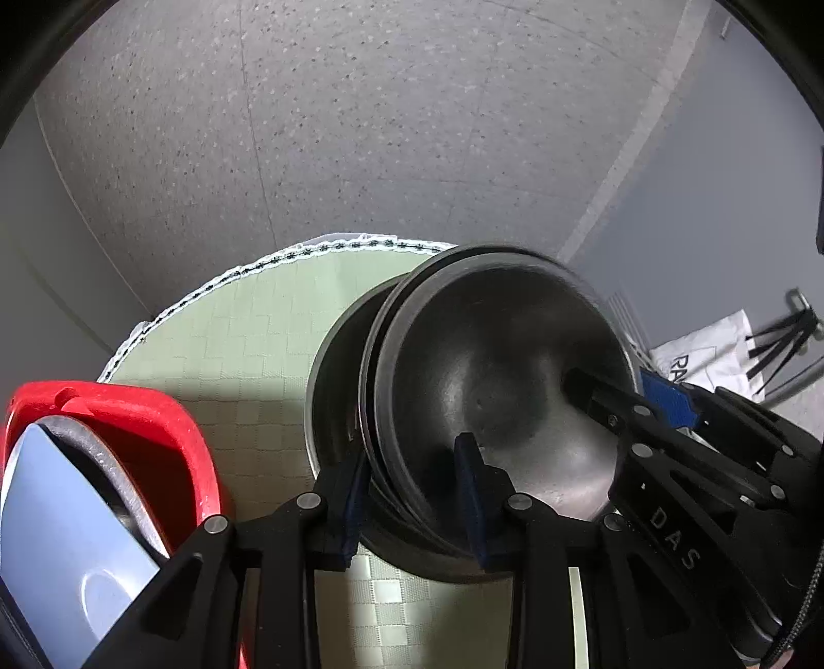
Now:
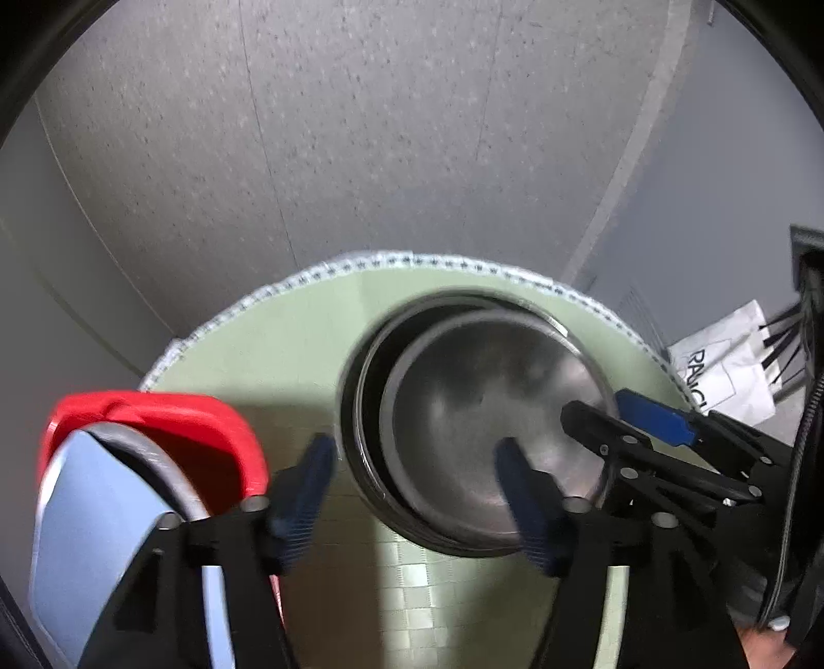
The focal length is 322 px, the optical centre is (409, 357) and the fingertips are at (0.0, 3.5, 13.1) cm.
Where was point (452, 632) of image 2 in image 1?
[428, 649]
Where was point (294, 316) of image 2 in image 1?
[264, 299]
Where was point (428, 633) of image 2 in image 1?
[402, 651]
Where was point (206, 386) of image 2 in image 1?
[167, 374]
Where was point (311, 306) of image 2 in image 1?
[283, 288]
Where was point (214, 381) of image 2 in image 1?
[176, 369]
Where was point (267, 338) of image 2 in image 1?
[234, 323]
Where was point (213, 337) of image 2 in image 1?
[177, 320]
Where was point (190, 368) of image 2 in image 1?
[151, 354]
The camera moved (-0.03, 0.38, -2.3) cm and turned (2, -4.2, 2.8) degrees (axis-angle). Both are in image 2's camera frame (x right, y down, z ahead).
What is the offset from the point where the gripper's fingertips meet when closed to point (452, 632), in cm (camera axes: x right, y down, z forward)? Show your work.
Match in image 1: (428, 649)
Lens distortion: too large to triangulate
Depth by eye ~ 17.4 cm
Right of the camera ~ 3.2 cm
Down from the camera ~ 20.6 cm
From the fingertips = (right, down, depth) - fingertips = (3.2, 20.6, 17.4) - (0.0, 3.5, 13.1) = (3.2, 17.1, 4.3) cm
Between the fingers? no
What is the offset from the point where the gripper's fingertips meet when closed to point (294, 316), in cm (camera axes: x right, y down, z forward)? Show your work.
Match in image 1: (264, 299)
Lens distortion: small
With the camera's turn undone = (264, 299) rotated by (-2, 4.2, -2.8) degrees = (290, 318)
Disparity in x = 290 - 294 = -4 px, too small to triangulate
Depth by eye ~ 29.3 cm
Right of the camera ~ -11.0 cm
Down from the camera ~ -4.0 cm
From the fingertips = (right, down, depth) - fingertips = (-11.0, -4.0, 29.3) - (0.0, 3.5, 13.1) = (-11.0, -7.5, 16.2) cm
Between the fingers? no
